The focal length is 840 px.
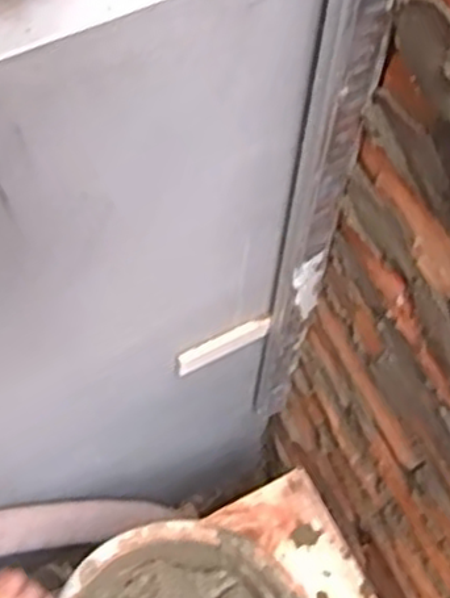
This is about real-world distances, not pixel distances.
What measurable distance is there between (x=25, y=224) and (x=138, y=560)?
0.399m

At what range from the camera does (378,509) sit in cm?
86.8

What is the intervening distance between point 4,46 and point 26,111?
41 mm

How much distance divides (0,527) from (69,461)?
0.109 m

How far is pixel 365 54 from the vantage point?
48.8 centimetres

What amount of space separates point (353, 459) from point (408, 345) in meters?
0.294

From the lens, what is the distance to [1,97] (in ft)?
1.366

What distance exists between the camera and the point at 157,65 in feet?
1.490

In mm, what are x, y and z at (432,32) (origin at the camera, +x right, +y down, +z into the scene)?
(107, -137, 440)

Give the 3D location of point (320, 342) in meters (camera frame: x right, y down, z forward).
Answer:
(0.096, 0.045, 0.839)

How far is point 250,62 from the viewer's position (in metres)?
0.489

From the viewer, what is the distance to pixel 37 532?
98.9cm

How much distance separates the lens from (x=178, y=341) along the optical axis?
79.7 centimetres

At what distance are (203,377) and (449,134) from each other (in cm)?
53.7

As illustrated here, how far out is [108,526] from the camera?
1051 millimetres

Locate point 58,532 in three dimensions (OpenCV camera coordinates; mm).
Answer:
(-203, 287, 1004)

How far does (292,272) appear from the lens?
0.716 m
